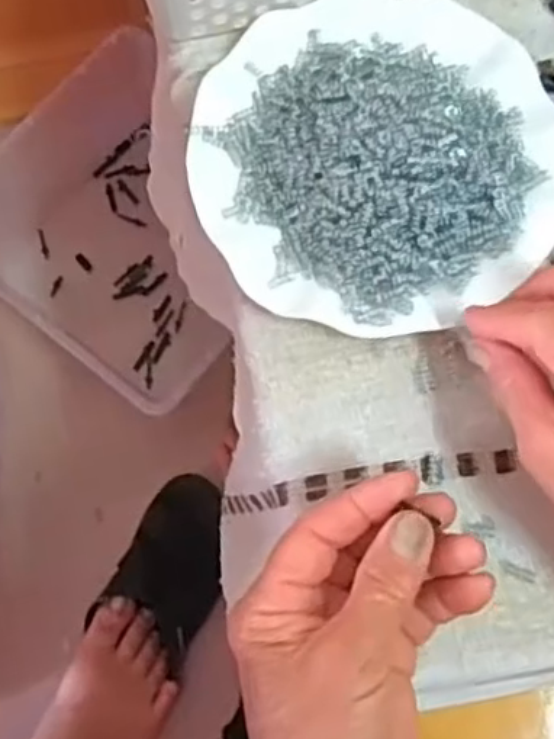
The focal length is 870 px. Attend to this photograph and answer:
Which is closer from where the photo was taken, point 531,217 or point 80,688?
point 531,217

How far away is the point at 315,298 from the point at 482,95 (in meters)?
0.137

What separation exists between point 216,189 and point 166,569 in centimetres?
49.1

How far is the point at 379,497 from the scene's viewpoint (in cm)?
35.0

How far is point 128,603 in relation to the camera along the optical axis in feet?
2.693

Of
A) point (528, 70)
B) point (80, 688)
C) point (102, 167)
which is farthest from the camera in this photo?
point (102, 167)

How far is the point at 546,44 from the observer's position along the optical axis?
0.459 metres

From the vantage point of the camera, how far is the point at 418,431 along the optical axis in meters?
0.406

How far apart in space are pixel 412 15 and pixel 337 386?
0.202m

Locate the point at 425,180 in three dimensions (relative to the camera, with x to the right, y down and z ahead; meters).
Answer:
(0.069, -0.088, 0.393)

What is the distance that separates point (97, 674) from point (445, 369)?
1.697 ft

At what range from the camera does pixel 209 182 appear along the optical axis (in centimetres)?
41.4

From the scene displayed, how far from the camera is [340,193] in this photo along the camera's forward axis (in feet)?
1.306

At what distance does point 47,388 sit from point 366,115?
590 millimetres

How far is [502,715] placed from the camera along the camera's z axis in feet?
1.754

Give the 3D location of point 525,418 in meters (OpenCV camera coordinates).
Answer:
(0.100, 0.019, 0.349)

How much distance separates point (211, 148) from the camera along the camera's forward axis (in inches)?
16.51

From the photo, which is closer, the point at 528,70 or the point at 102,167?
the point at 528,70

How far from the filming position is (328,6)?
0.442m

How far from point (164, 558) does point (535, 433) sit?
1.770ft

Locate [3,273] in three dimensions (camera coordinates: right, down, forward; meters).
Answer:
(-0.291, -0.104, 0.926)

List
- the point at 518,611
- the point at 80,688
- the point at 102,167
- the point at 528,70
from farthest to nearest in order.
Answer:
1. the point at 102,167
2. the point at 80,688
3. the point at 528,70
4. the point at 518,611
